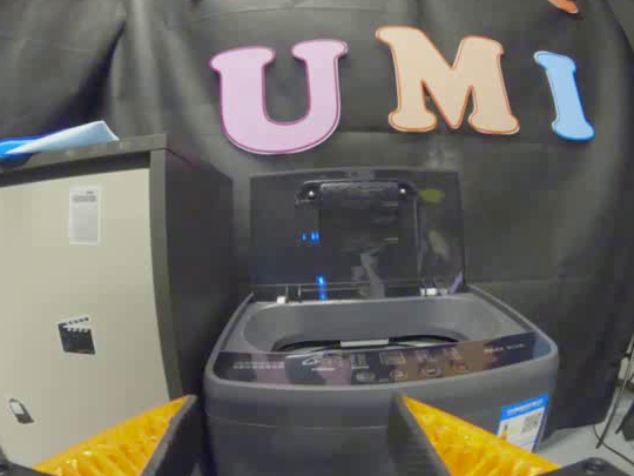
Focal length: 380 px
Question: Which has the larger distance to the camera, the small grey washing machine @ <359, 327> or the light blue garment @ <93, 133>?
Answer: The small grey washing machine

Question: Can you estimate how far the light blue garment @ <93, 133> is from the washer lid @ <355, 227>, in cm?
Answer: 40.4cm

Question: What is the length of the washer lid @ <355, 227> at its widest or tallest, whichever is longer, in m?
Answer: 0.338m

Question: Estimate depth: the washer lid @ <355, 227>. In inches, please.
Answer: 23.3in

